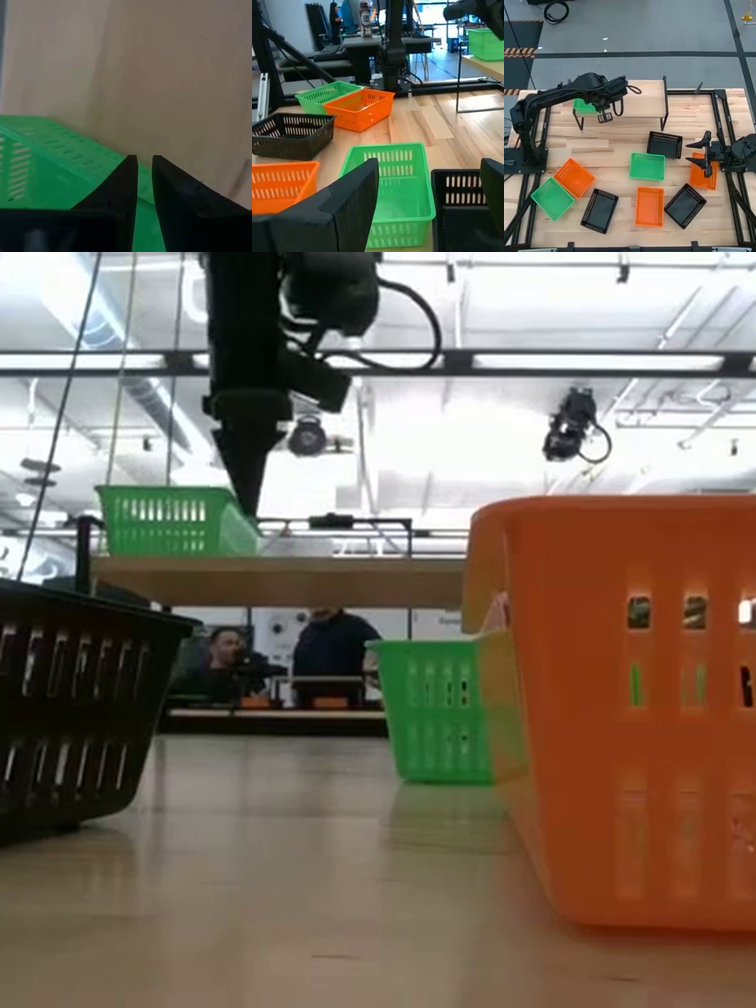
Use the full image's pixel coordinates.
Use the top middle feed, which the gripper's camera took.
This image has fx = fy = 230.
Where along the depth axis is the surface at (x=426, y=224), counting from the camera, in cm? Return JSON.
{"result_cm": 21.7}
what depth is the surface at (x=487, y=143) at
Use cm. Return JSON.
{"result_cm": 43.2}
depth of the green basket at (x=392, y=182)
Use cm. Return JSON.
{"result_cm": 35.3}
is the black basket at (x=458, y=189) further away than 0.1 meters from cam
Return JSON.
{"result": true}
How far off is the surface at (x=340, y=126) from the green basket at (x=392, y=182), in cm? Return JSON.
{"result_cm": 24.6}
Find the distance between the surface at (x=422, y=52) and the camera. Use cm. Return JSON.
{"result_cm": 107.4}
